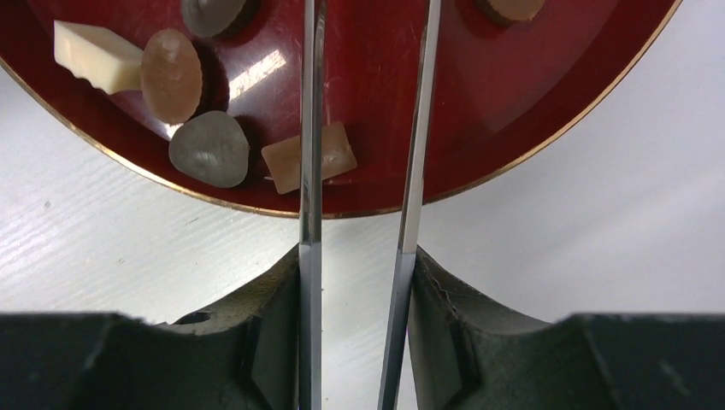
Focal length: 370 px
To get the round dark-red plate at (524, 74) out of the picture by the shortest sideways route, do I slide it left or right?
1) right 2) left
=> 1
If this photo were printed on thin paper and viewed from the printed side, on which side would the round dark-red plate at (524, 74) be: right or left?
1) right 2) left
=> 1
